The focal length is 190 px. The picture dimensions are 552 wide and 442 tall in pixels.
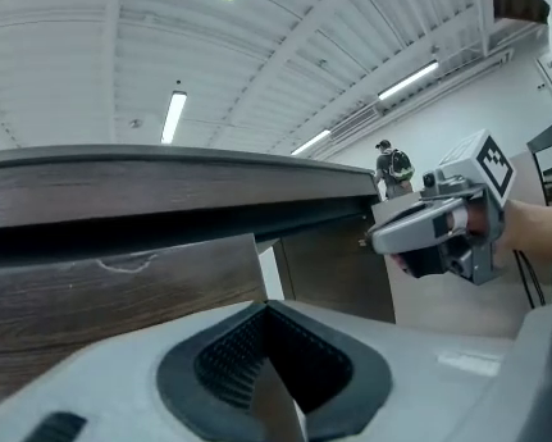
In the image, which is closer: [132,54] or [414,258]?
[414,258]

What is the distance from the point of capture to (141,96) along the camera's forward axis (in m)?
2.000

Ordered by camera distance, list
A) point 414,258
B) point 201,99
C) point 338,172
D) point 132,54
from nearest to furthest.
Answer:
1. point 414,258
2. point 338,172
3. point 132,54
4. point 201,99

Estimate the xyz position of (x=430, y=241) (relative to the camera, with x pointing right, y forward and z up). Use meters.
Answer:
(0.146, 0.158, -0.021)

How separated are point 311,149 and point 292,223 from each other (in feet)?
16.952

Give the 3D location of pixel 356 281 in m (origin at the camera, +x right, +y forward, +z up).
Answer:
(0.230, 0.526, -0.172)

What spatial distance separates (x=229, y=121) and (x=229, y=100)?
1.289 ft

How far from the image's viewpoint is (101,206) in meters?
0.116

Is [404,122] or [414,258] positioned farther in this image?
[404,122]

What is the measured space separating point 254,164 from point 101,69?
280.1cm

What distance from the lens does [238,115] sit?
290.7 cm

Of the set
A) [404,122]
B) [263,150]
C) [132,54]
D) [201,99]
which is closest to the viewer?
[132,54]

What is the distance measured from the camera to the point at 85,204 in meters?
0.106

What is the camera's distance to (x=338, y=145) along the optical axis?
461.8cm

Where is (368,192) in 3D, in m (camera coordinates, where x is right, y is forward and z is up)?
(0.209, 0.415, 0.062)

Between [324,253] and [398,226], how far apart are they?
444 mm

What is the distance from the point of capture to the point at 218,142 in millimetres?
3562

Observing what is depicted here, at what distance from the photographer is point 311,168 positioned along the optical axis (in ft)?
0.972

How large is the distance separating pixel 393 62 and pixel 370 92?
0.915m

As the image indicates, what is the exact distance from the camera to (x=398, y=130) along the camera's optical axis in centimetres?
371.8

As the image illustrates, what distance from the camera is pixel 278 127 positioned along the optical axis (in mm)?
3886

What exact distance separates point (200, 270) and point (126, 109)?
3.329 metres

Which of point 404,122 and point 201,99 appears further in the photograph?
point 404,122
